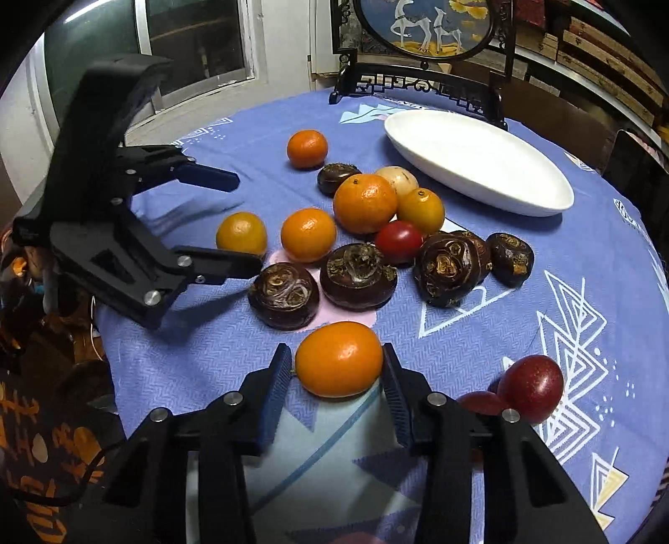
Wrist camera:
If both were the same real size, which would look bigger in the photo: the orange tomato at pixel (x=340, y=359) or the pale round fruit at pixel (x=398, y=176)?
=> The orange tomato.
Sweeping upward from the bottom border of the picture, would the orange tomato at pixel (x=340, y=359) be reached after the small red fruit at pixel (x=398, y=240)?
=> No.
If two balls were rolled at equal speed straight from the camera, one to the small red fruit at pixel (x=398, y=240) and one to the orange tomato at pixel (x=340, y=359), which object would be hit first, the small red fruit at pixel (x=398, y=240) or the orange tomato at pixel (x=340, y=359)?
=> The orange tomato.
